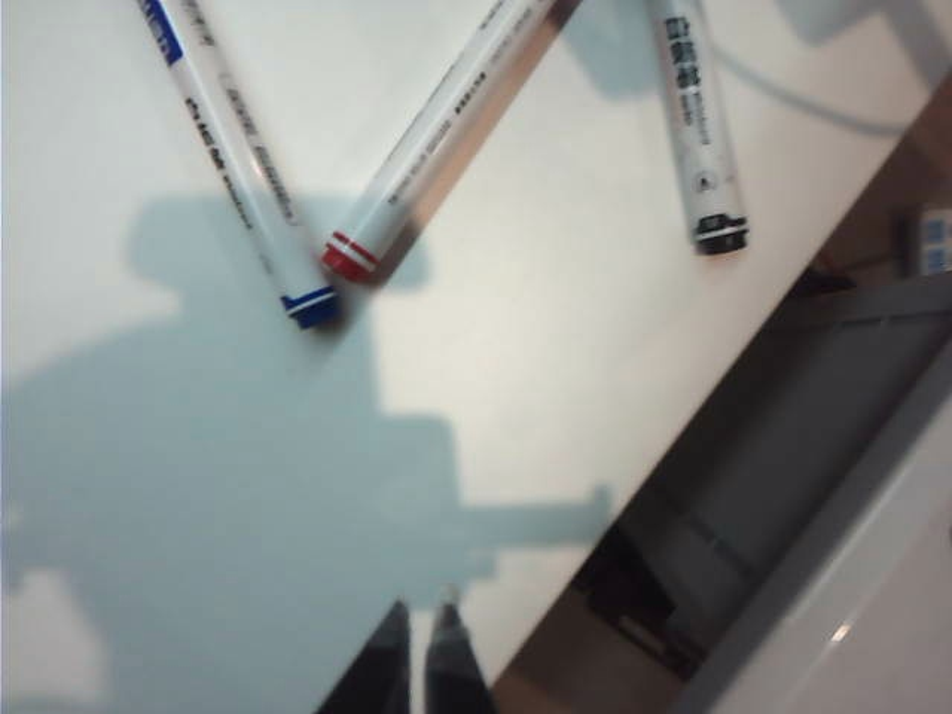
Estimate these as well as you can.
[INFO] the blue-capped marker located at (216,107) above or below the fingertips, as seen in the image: Above
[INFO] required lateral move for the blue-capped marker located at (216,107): Left
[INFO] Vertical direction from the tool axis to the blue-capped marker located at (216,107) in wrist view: Up
